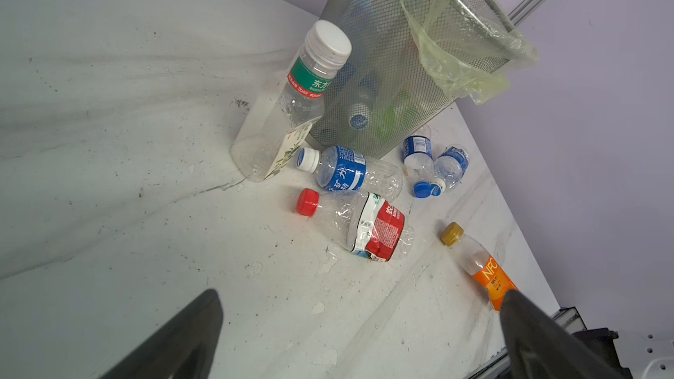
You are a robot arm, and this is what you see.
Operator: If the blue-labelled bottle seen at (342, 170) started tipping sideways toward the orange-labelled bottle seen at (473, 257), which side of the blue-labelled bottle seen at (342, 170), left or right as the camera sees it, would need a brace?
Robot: right
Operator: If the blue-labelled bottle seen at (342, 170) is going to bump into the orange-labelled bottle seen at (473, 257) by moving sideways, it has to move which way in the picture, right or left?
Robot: right
